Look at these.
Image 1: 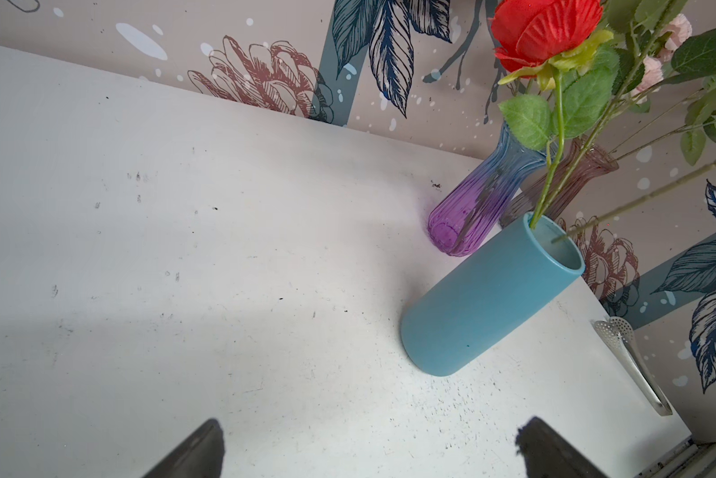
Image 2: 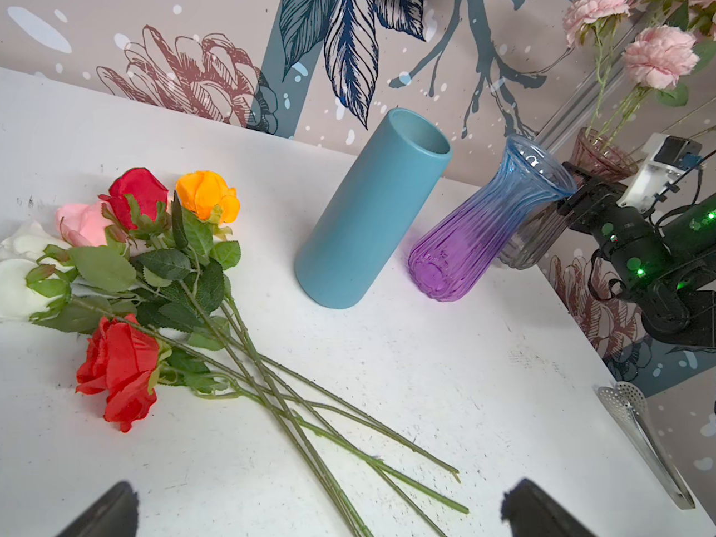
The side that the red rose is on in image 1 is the right.
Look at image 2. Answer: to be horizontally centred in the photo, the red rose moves right.
